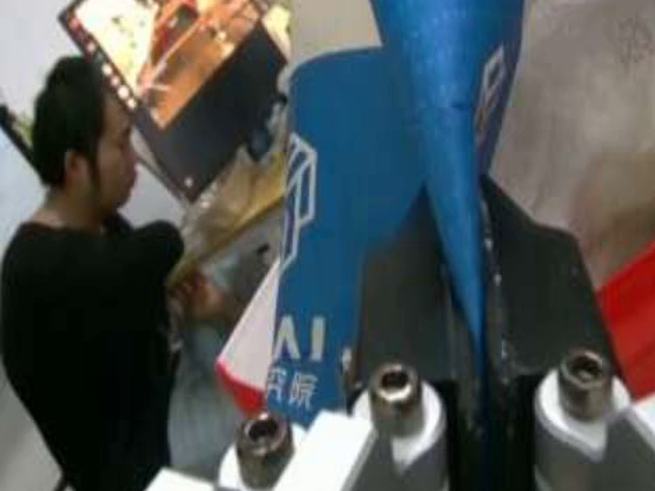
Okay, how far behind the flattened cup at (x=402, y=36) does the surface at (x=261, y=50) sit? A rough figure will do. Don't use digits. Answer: One hundred twenty-five centimetres.
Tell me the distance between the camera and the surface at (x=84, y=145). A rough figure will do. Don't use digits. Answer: One hundred fifty-three centimetres.
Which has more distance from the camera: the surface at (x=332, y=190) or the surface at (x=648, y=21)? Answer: The surface at (x=648, y=21).
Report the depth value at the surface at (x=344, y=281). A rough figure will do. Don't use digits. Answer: Sixteen centimetres.
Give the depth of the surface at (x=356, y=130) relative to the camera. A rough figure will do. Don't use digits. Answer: Sixteen centimetres.
